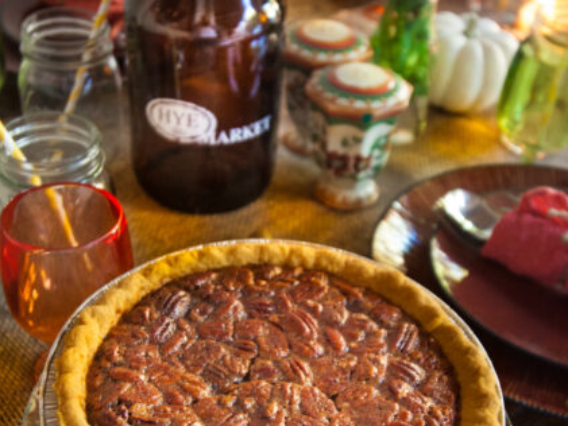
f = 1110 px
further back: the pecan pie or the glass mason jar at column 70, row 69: The glass mason jar
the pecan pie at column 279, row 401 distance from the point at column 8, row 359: 20.1 centimetres
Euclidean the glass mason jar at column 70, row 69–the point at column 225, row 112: 14.0 centimetres
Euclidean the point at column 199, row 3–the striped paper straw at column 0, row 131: 15.9 centimetres
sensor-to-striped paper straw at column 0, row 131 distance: 69.3 centimetres
